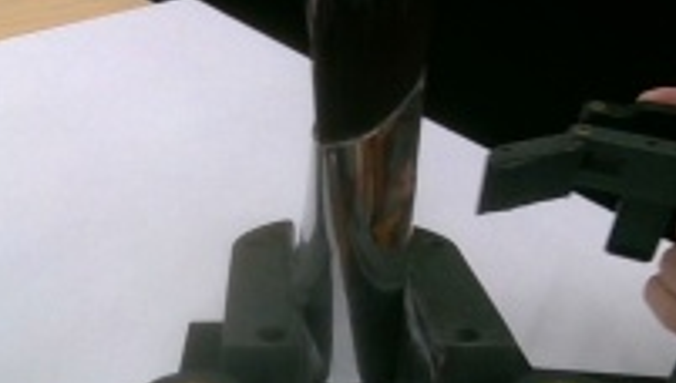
pixel (459, 283) distance from lens: 91 mm
further back: pixel (68, 75) or the chrome ferrule at pixel (361, 223): pixel (68, 75)
pixel (28, 166) camera range: 361 mm
direct distance pixel (459, 283)–the chrome ferrule at pixel (361, 223): 18 mm
nearer to lens (pixel (610, 250) / pixel (344, 267)): pixel (344, 267)
